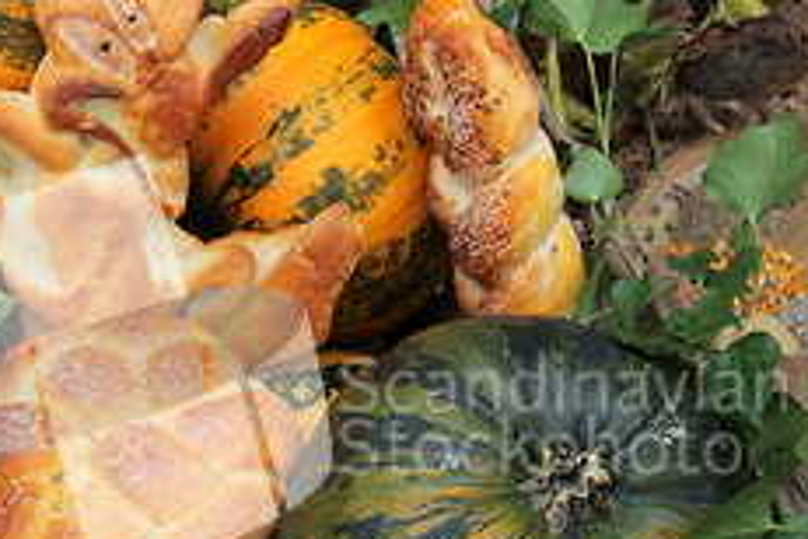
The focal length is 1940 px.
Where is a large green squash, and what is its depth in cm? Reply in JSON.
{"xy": [522, 481], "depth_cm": 115.9}
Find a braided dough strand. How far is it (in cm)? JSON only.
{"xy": [487, 162], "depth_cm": 124.0}
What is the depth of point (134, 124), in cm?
119.5
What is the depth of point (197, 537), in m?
1.127
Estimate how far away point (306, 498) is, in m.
1.185
